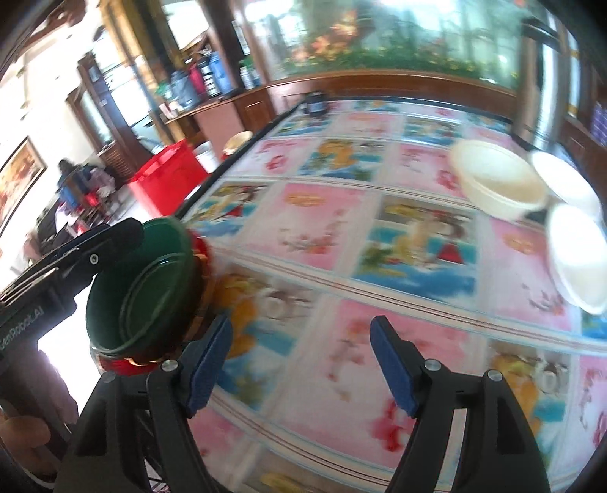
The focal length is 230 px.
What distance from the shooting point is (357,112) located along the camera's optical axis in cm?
46.4

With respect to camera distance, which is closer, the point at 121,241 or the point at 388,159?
the point at 121,241

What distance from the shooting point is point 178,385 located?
6.4 centimetres

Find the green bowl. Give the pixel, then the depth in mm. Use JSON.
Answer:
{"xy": [140, 288], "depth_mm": 262}

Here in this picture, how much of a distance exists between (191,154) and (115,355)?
68.0 cm

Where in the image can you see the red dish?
(125, 366)

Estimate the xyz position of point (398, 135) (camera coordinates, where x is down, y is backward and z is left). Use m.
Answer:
(-0.222, -0.360, -0.177)

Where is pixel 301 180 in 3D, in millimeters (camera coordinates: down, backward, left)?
(-113, -335, 0)

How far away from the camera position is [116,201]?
101.42 inches

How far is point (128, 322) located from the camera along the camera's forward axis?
9.23 inches

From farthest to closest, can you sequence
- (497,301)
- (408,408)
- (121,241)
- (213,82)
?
1. (213,82)
2. (497,301)
3. (121,241)
4. (408,408)

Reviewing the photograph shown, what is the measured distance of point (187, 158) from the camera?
24.53 inches

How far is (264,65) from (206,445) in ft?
5.32

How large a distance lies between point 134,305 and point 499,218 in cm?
47.1

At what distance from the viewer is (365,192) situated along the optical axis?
285 millimetres

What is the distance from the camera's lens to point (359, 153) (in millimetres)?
346

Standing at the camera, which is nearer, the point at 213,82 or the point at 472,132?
the point at 472,132

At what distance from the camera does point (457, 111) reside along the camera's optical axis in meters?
0.39

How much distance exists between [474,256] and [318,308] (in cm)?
16.9
